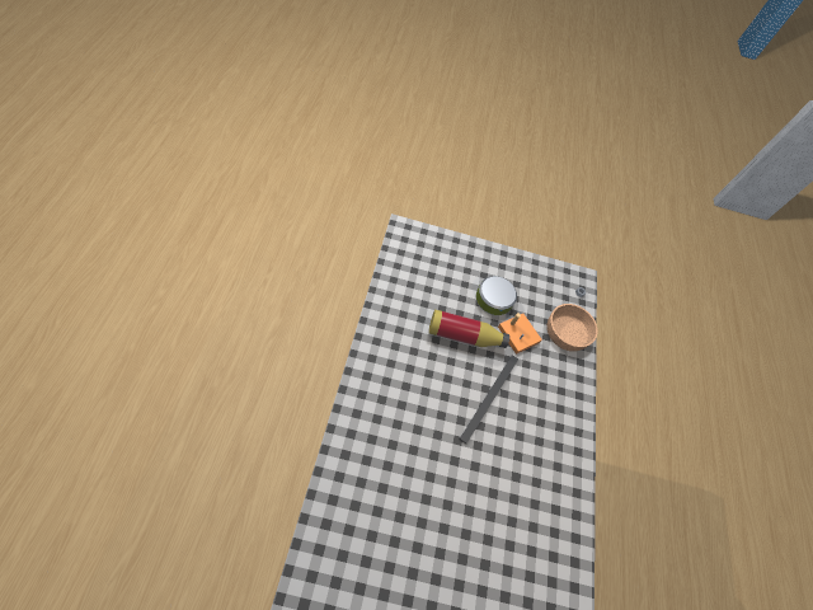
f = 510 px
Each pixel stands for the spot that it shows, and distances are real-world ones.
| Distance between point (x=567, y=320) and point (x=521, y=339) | 13.6 cm |
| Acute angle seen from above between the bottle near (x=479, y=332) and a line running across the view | 12 degrees |
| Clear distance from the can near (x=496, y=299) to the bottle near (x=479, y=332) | 4.4 cm |
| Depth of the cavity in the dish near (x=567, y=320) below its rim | 2.9 cm |
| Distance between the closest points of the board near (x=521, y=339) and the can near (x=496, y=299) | 1.8 cm |
